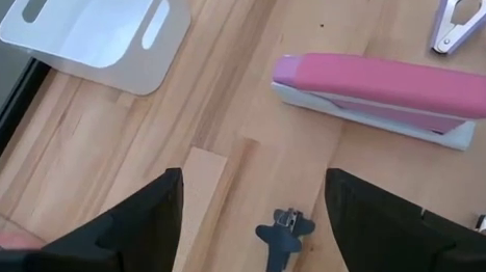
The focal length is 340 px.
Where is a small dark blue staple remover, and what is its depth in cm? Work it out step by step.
Pixel: (285, 240)
Edges: (262, 224), (297, 253)
Apparent span = √((297 − 262)² + (253 − 224)²) = 45 px
True span ≈ 3.4 cm
Depth = focal length × true span ÷ apparent span = 340 × 3.4 ÷ 45 = 25.7 cm
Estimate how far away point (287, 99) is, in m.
0.330
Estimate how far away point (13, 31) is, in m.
0.400
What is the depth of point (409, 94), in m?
0.237
